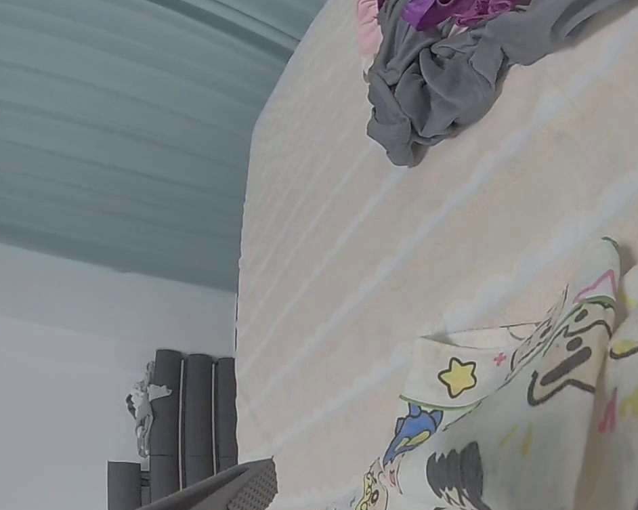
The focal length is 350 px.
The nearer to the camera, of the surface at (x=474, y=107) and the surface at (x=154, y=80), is the surface at (x=474, y=107).
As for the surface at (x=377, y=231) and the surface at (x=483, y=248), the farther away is the surface at (x=377, y=231).
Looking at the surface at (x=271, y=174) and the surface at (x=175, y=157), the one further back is the surface at (x=175, y=157).
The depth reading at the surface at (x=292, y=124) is 73.3 centimetres.
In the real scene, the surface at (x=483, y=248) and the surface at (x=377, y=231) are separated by 12.7 centimetres, point to point.
